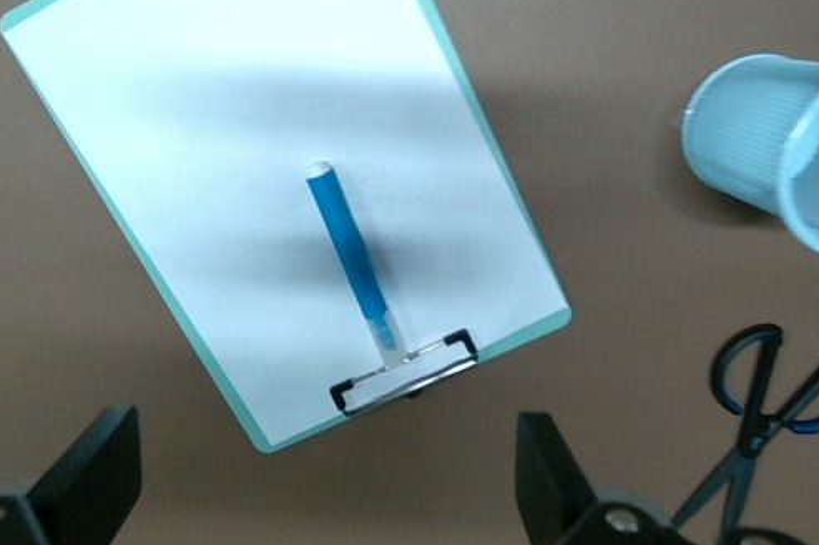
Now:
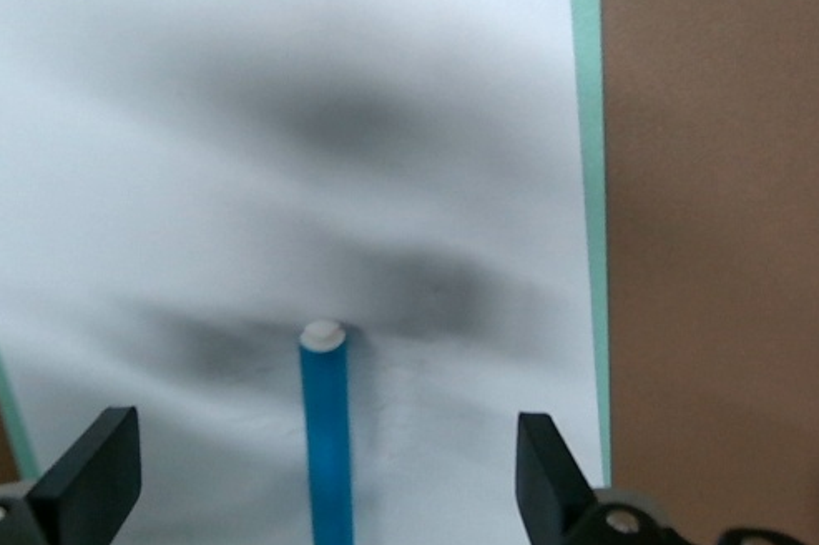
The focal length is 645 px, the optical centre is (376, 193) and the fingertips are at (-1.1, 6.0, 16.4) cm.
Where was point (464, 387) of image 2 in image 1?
[414, 180]
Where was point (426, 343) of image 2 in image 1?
[381, 159]
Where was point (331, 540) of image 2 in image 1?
[365, 291]
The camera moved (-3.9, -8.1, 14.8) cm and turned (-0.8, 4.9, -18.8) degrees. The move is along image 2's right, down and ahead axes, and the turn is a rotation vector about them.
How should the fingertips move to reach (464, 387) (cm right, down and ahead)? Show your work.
In image 1: (414, 180)
Lens distortion: small
Without the rotation = (414, 180) rotated by (0.8, -4.9, 18.8) degrees = (363, 175)
Parallax in y = 175 - 387 = -212 px
Pixels from centre = 175 - 193 = -18 px
Depth = (focal length * move down - pixels from centre * move ahead) / parallax = (645 * (-8.1) - (-18) * 14.8) / (-212) = (-5224.5 - (-266.4)) / (-212) = -4958.1 / (-212) = 23.4 cm
Right of the camera = (x - centre x) * depth / focal length = (464 - 376) * 23.4 / 645 = 3.2 cm
Down from the camera = (y - centre y) * depth / focal length = (387 - 193) * 23.4 / 645 = 7.0 cm
Offset = (right, down, depth) - fingertips = (3.2, 7.0, 23.4) - (-1.1, 6.0, 16.4) = (4.3, 1.0, 7.0) cm
Would the fingertips close on that exact spot? no
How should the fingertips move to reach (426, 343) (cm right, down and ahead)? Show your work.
In image 1: (381, 159)
Lens distortion: small
Without the rotation = (381, 159) rotated by (0.8, -4.9, 18.8) degrees = (339, 144)
Parallax in y = 144 - 343 = -199 px
Pixels from centre = 144 - 193 = -49 px
Depth = (focal length * move down - pixels from centre * move ahead) / parallax = (645 * (-8.1) - (-49) * 14.8) / (-199) = (-5224.5 - (-725.2)) / (-199) = -4499.3 / (-199) = 22.6 cm
Right of the camera = (x - centre x) * depth / focal length = (426 - 376) * 22.6 / 645 = 1.8 cm
Down from the camera = (y - centre y) * depth / focal length = (343 - 193) * 22.6 / 645 = 5.3 cm
Offset = (right, down, depth) - fingertips = (1.8, 5.3, 22.6) - (-1.1, 6.0, 16.4) = (2.9, -0.7, 6.2) cm
Would the fingertips close on that exact spot? no
